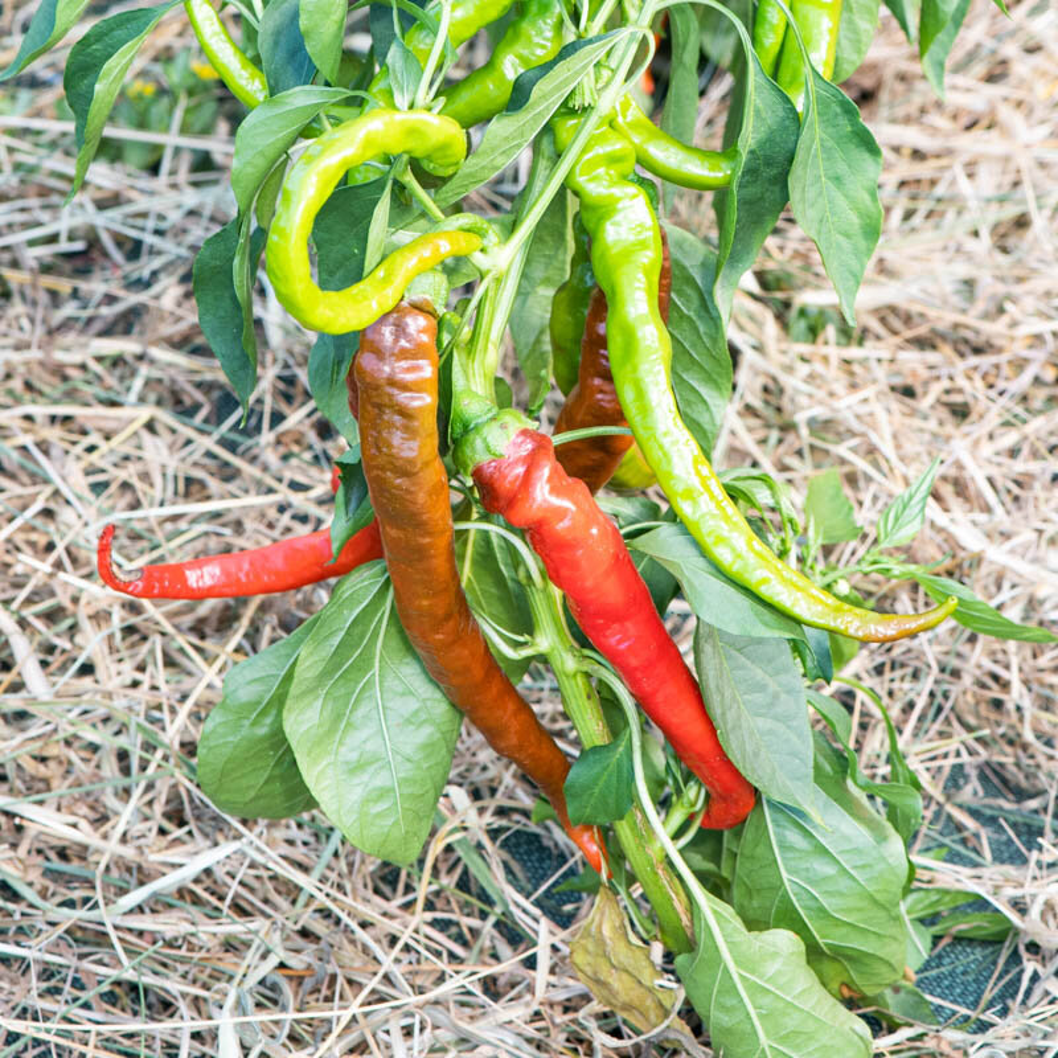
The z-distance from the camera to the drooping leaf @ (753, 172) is fifty-nine centimetres.
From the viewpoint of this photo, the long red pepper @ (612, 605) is fifty-nine centimetres away.
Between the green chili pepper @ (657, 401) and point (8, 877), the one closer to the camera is the green chili pepper @ (657, 401).
